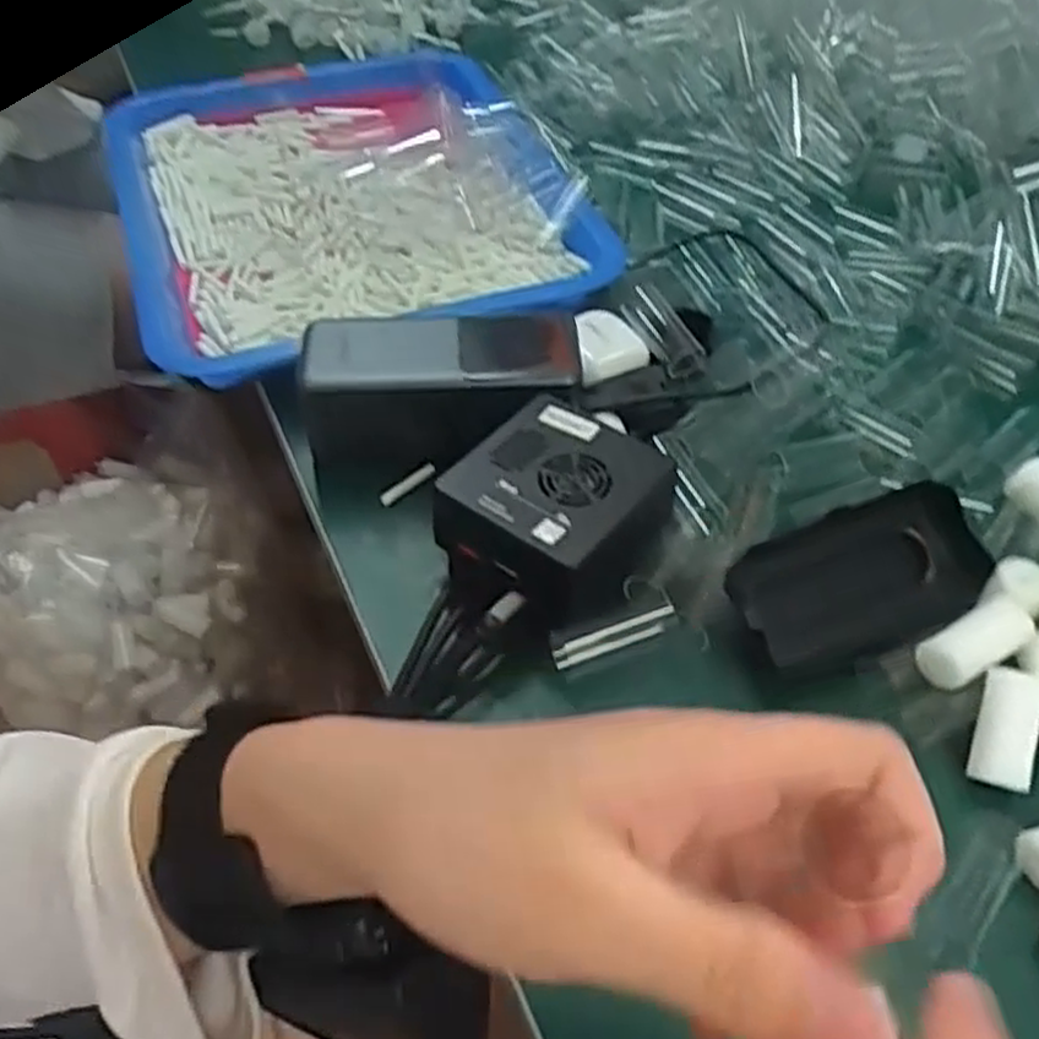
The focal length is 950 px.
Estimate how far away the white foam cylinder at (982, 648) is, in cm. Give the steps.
Opposite edges: (924, 678), (1026, 611)
Physical span ≈ 4.6 cm
Apparent span = √((1026 - 924)² + (678 - 611)²) = 122 px
Distance = focal length · physical span / apparent span = 950 · 4.6 / 122 = 35.8 cm
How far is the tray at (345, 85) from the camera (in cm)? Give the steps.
Opposite edges: (142, 347), (621, 240)
Physical span ≈ 30.7 cm
Apparent span = √((621 - 142)² + (347 - 240)²) = 491 px
Distance = focal length · physical span / apparent span = 950 · 30.7 / 491 = 59.4 cm
